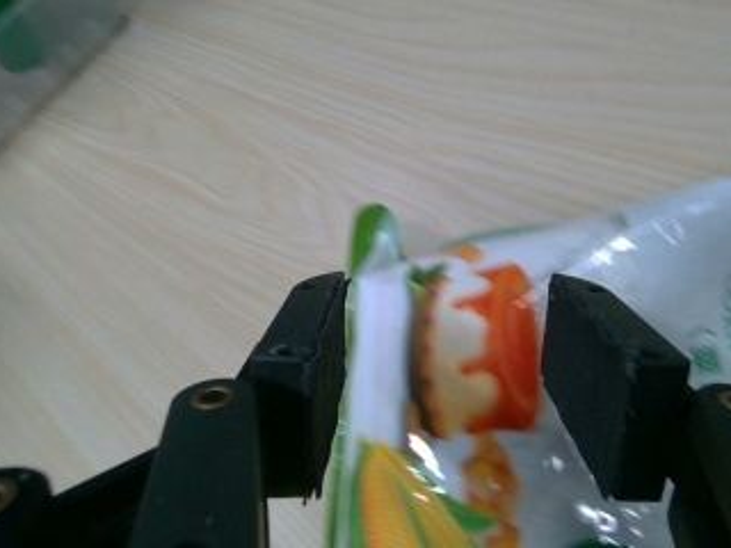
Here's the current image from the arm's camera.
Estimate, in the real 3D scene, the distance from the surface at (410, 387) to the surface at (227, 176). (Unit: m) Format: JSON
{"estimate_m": 0.195}

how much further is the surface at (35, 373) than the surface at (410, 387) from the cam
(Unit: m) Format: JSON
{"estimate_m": 0.142}

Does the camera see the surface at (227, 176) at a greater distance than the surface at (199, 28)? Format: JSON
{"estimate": false}

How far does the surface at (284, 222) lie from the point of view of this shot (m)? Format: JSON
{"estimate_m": 0.233}

